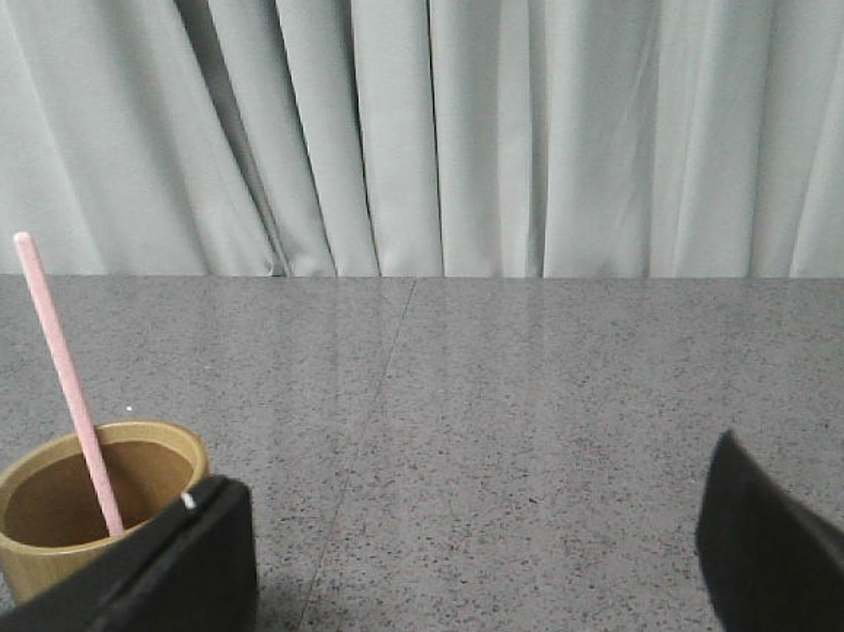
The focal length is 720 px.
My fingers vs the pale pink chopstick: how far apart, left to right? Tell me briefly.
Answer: 7.2 inches to the left.
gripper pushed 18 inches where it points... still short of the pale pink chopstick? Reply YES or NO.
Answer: NO
